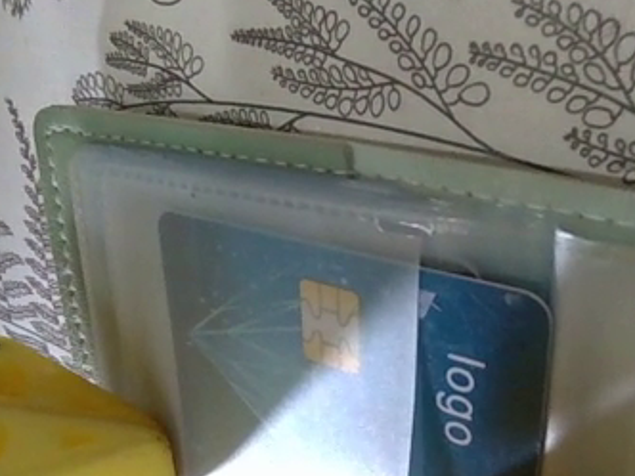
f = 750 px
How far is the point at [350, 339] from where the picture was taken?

About 9.1 cm.

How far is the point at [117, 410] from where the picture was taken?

About 11.7 cm.

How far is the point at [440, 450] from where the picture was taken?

About 8.7 cm.

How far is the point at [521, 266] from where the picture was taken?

About 7.5 cm.

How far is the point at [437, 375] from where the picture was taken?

About 8.4 cm.

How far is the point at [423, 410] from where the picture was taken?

About 8.7 cm.

